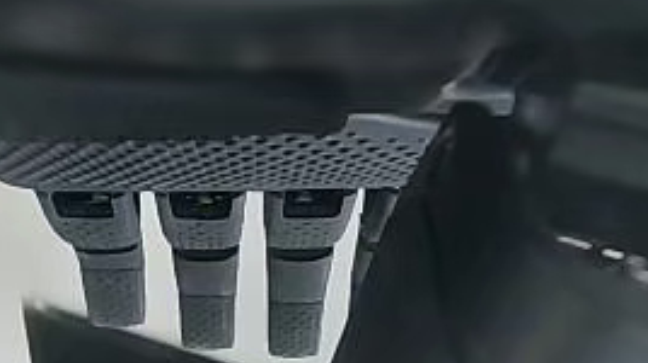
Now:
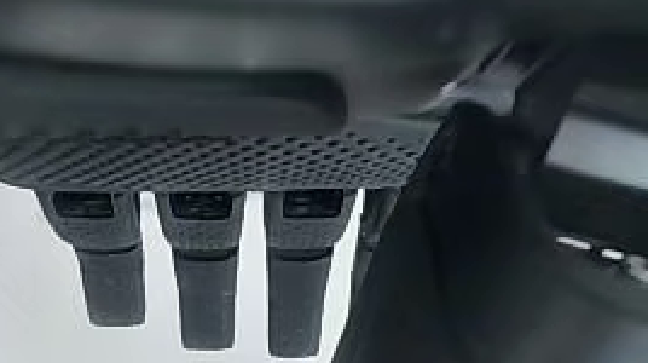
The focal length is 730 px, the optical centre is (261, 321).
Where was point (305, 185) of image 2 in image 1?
on the gripper
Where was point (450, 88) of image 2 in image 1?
on the gripper
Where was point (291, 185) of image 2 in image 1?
on the gripper
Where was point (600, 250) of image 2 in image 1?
on the gripper
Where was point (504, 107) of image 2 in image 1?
on the gripper
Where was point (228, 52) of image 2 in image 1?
on the gripper
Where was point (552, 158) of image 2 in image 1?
on the gripper
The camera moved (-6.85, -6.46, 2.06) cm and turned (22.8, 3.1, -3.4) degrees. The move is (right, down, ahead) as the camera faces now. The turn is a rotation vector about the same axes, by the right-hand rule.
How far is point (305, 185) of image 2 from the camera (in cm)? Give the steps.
Match in image 1: it moves with the camera, so can't triangulate
Estimated depth ≈ 11.8 cm
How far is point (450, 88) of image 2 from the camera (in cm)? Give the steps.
Match in image 1: it moves with the camera, so can't triangulate
Estimated depth ≈ 6.0 cm
